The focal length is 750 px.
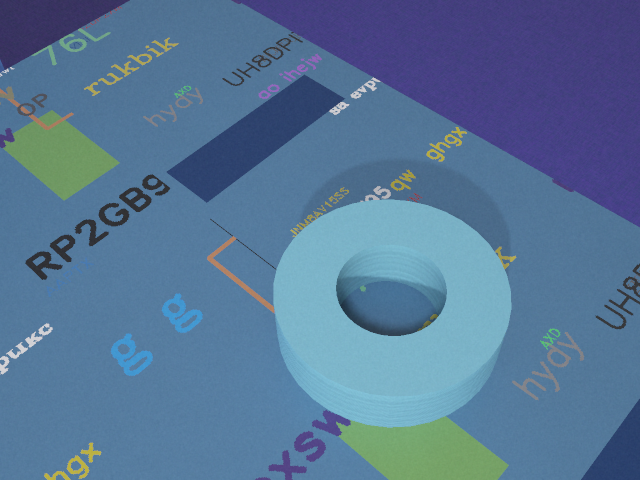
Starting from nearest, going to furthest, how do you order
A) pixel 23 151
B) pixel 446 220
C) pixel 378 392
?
pixel 378 392
pixel 446 220
pixel 23 151

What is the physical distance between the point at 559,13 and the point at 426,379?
1721 mm

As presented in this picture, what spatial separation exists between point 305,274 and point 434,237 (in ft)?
0.135

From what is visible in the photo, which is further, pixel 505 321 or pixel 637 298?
pixel 637 298

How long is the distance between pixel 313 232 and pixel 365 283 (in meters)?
0.025

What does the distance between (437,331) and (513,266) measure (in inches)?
1.99

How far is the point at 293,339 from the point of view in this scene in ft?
0.677

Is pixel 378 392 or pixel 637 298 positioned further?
pixel 637 298

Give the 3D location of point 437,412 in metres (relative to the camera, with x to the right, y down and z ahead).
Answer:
(0.033, 0.048, 0.207)

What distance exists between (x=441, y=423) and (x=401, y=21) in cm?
162.5

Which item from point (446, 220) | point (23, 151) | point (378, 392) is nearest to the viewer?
point (378, 392)

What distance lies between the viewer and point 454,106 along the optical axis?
154.6 cm

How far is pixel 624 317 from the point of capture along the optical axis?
0.757ft

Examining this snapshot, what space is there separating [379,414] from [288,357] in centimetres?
3.1

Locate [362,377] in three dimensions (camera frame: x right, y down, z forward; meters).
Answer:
(0.011, 0.037, 0.199)

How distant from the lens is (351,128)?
28.5 cm

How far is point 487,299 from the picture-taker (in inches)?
8.39

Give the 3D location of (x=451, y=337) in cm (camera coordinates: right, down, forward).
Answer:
(3.6, 2.7, 20.6)

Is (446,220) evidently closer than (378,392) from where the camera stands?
No

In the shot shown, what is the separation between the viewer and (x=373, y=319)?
23.2 cm

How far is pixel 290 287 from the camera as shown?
21.7 cm

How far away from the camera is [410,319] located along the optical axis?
0.232 m

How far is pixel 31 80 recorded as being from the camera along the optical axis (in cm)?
30.7
